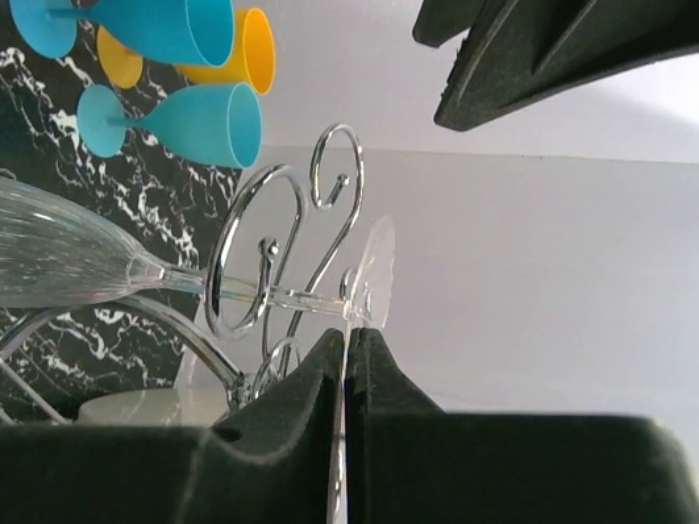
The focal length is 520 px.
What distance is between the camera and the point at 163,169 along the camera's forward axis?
2.246ft

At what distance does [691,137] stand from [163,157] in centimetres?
77.1

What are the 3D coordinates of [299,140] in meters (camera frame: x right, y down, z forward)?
(-0.088, -0.217, 0.936)

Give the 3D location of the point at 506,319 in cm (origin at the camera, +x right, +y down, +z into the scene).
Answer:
(23.4, 8.6, 76.1)

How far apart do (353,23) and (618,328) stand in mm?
567

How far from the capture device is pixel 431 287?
2.627 ft

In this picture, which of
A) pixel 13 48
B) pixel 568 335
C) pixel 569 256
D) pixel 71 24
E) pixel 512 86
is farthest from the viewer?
pixel 569 256

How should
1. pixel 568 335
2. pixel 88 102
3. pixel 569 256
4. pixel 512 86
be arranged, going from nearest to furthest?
1. pixel 512 86
2. pixel 88 102
3. pixel 568 335
4. pixel 569 256

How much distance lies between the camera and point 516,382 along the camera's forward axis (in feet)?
2.362

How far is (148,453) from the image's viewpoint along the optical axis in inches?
1.29

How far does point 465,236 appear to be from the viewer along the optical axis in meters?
0.829

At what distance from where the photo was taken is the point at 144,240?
2.151 feet

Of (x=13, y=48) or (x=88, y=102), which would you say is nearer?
(x=13, y=48)

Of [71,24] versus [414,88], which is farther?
[414,88]

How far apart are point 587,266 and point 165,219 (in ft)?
2.023

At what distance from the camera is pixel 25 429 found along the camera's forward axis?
34 millimetres

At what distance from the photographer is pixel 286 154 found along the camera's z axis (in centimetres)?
95.2

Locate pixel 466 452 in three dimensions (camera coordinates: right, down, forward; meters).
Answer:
(0.008, 0.012, 0.033)

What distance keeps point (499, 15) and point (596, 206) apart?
75.2 cm

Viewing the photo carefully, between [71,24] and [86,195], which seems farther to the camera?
[86,195]

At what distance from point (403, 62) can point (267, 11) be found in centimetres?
19.8

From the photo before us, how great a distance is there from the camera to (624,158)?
2.745 ft
